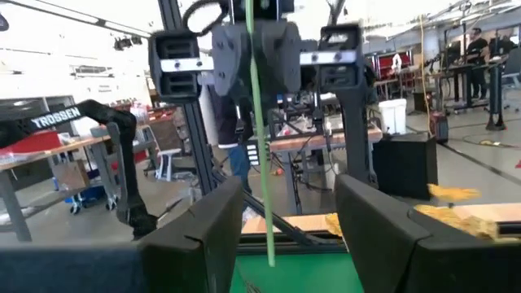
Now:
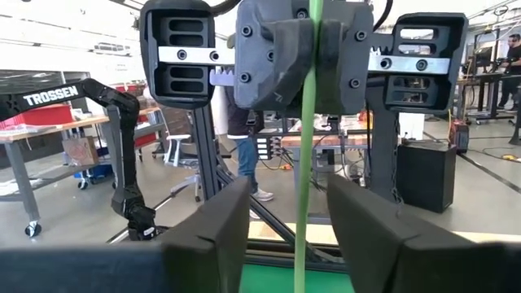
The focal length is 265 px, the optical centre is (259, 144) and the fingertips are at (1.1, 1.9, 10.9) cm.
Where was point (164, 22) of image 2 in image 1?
[163, 46]
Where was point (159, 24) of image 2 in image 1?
[160, 47]
